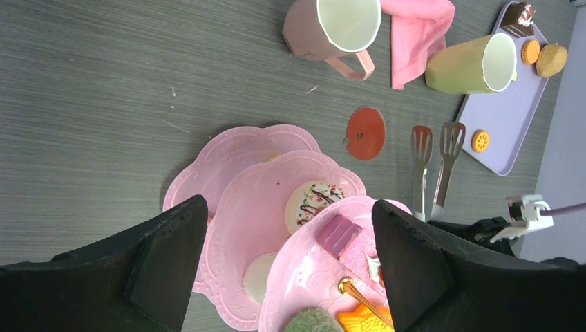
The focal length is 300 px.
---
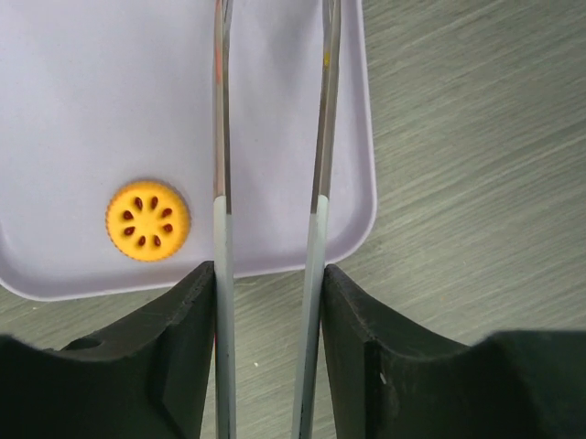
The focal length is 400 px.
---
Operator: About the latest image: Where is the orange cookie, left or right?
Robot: left
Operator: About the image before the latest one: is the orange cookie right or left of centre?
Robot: right
